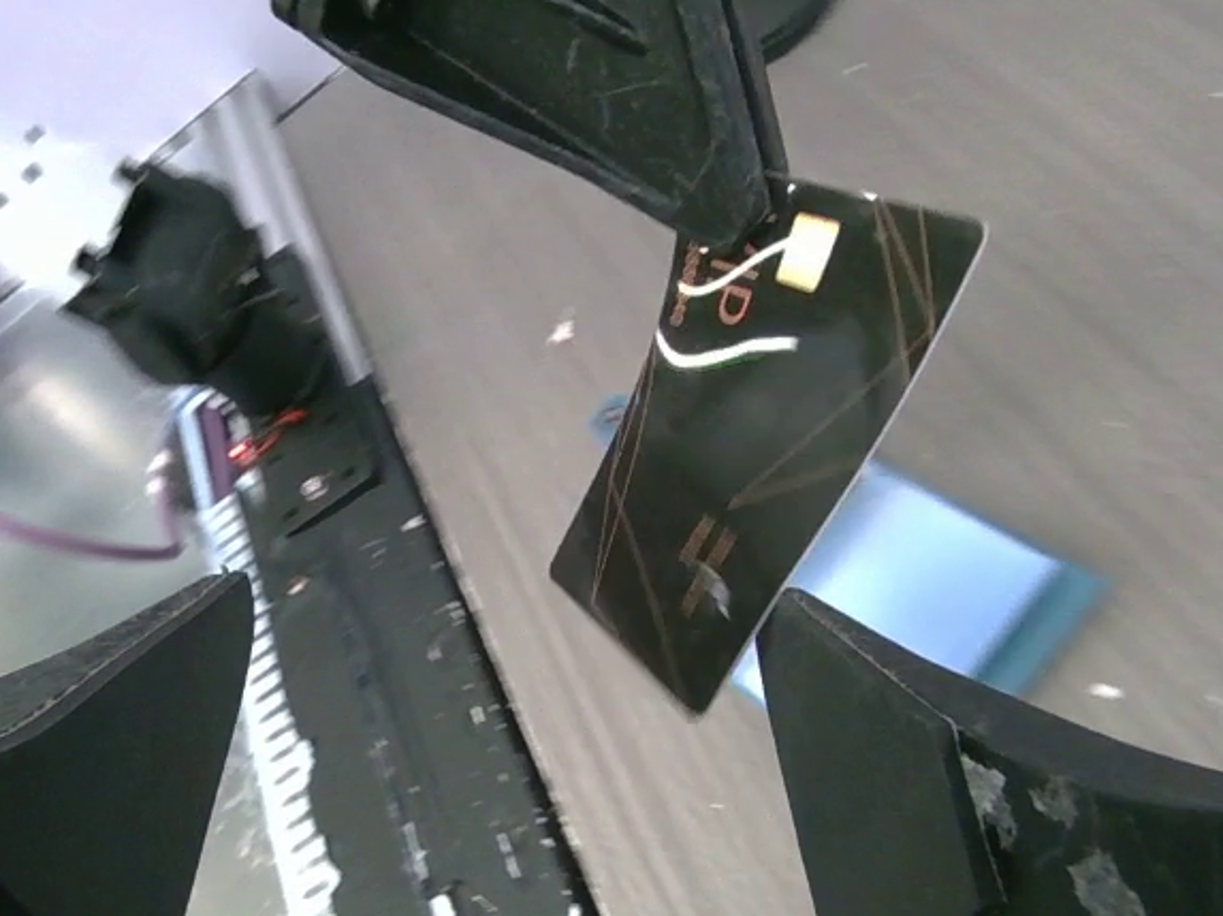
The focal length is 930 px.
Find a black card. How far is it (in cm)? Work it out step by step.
Pixel: (788, 353)
Edge pixels: (621, 644), (858, 194)
Span in pixels = sqrt((858 - 621)^2 + (644 - 194)^2) = 509 px
True span: about 8.3 cm
Distance from the camera = focal length * true span / span in pixels = 930 * 8.3 / 509 = 15.2 cm
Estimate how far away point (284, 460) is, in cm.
51.5
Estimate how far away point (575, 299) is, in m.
0.47
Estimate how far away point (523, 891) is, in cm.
36.3
